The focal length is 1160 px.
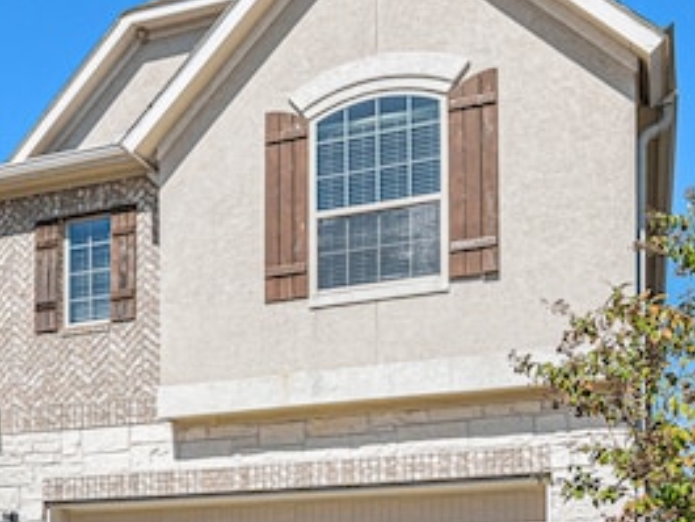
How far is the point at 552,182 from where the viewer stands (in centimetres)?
1121

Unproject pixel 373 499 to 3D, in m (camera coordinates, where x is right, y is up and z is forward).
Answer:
(0.27, -2.45, 11.85)

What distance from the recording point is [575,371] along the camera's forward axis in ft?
23.6

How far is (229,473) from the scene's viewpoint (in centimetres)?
1213

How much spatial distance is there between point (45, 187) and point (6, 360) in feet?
6.95

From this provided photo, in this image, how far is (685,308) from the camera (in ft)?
23.1

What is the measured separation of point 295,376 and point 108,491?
105 inches

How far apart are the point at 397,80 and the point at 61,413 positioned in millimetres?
5262

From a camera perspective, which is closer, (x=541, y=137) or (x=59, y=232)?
(x=541, y=137)

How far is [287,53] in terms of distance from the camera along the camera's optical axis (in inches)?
495

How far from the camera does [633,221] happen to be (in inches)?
430

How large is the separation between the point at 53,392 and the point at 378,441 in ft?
13.2

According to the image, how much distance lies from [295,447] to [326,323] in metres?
1.34

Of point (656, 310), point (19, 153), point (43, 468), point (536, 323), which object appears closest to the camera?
point (656, 310)

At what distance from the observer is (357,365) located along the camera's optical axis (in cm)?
1157

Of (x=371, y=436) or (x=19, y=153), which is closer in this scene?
(x=371, y=436)

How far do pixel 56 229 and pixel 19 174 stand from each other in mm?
771

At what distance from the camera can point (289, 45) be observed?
12581 millimetres

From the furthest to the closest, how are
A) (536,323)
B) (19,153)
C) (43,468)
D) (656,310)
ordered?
(19,153) → (43,468) → (536,323) → (656,310)

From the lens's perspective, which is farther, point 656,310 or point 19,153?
point 19,153

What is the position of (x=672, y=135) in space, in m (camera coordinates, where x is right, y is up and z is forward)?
(3.37, 1.29, 12.66)

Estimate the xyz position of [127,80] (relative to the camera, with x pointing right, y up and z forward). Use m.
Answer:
(-2.95, 2.40, 15.63)

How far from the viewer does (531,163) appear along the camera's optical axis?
11.3 m
